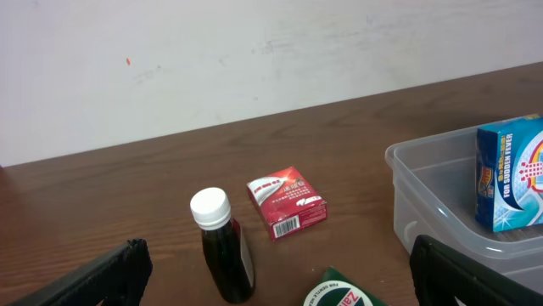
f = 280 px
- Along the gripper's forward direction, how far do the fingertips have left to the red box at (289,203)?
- ~18.9 centimeters.
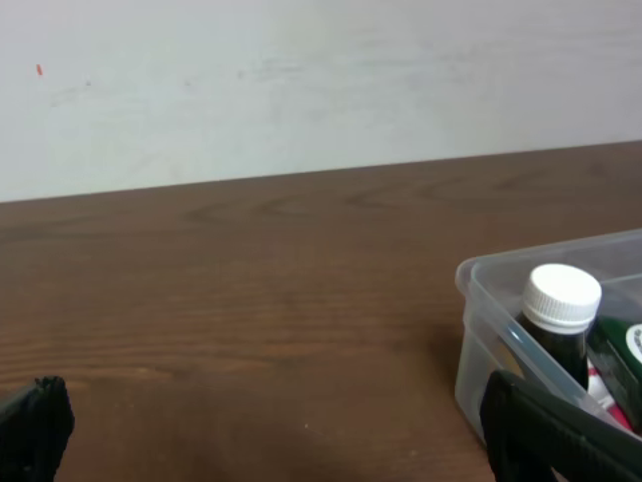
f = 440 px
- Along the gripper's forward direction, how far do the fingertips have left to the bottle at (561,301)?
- ~9.7 centimeters.
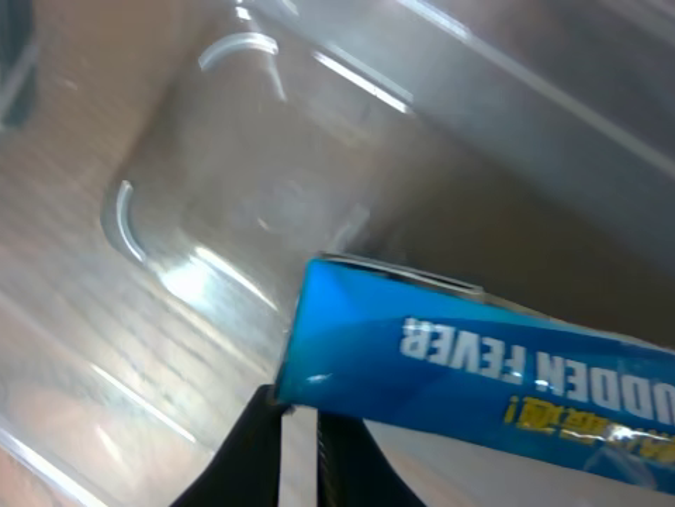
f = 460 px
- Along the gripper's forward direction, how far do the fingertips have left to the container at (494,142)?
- ~10.0 centimeters.
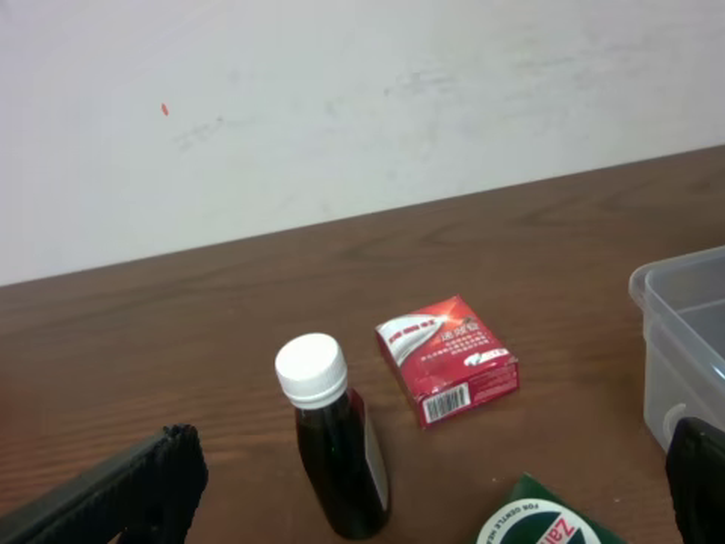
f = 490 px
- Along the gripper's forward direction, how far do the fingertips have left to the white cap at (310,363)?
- ~10.9 centimeters.
